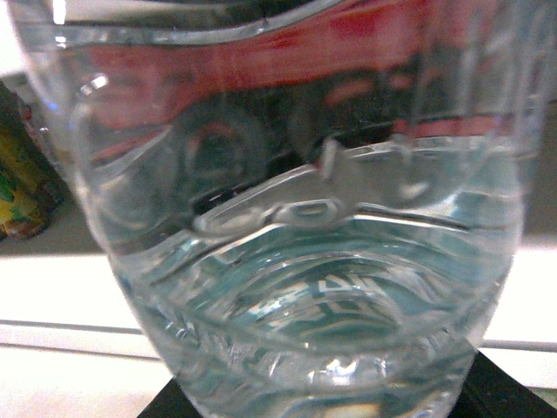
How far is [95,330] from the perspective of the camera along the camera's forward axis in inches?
15.00

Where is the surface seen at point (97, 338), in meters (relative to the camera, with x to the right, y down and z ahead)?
(-0.204, 0.133, 0.375)

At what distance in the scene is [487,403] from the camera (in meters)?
0.06

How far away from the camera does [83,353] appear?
408 millimetres

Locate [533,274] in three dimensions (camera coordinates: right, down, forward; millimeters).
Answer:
(202, 48, 282)

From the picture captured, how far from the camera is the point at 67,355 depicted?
403mm

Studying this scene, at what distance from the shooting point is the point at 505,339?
249 millimetres

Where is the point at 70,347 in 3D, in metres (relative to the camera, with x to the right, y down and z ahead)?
(-0.246, 0.150, 0.395)

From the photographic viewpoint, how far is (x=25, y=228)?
0.53m

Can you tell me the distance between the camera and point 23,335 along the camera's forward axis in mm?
410

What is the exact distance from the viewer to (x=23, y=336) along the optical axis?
41.0cm

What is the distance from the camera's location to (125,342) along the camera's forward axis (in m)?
0.37

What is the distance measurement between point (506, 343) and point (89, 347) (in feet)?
1.34
